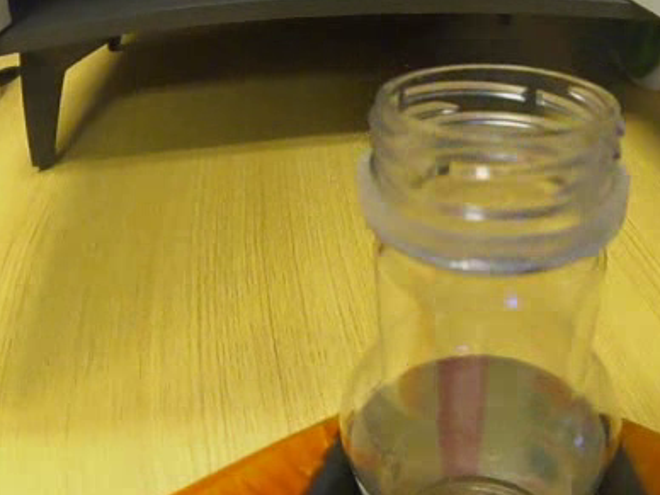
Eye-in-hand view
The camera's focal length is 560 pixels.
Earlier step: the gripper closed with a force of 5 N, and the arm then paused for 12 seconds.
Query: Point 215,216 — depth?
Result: roughly 30.1 centimetres
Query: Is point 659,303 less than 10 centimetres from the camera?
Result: nope
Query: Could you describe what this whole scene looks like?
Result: A clear, empty-looking container with a threaded neck is close to the camera, above a light yellowish wood-grain surface. Bits of orange and black show around its base. Behind it, a dark raised object stands on short legs.
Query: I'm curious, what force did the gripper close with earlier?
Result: The gripper closed with a force of 5 N.
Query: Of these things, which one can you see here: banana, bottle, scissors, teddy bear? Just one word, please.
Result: Bottle
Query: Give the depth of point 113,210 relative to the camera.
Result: roughly 31.3 centimetres
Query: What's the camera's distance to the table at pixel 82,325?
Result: roughly 25.0 centimetres
